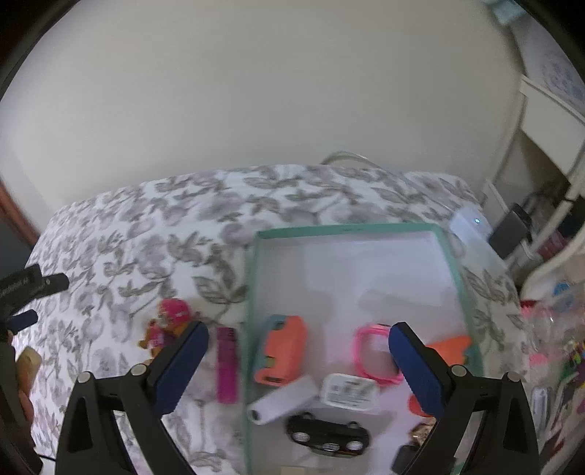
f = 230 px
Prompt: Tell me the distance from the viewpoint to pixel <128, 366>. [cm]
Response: Looks like 19.8 cm.

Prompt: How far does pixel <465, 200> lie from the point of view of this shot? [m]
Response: It's roughly 0.316 m from the lens.

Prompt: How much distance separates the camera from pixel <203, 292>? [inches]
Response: Estimated at 10.0 in.

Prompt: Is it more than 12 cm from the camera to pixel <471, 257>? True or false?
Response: True.

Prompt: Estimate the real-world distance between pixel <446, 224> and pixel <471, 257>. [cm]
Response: Looks like 6.5 cm.

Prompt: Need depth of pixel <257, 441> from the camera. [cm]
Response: The camera is 15.7 cm from pixel <257, 441>.

